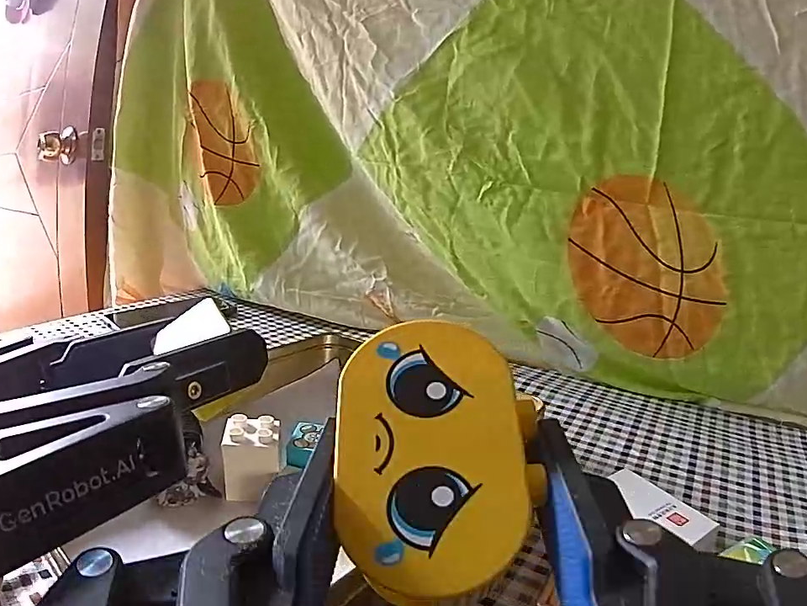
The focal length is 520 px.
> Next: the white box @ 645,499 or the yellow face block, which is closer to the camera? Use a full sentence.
In the comparison between the white box @ 645,499 and the yellow face block, the closer to the camera is the yellow face block.
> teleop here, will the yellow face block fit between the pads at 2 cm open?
no
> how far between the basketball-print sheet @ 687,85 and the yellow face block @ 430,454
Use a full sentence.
A straight line from the basketball-print sheet @ 687,85 to the yellow face block @ 430,454 would be 41.9 cm long.
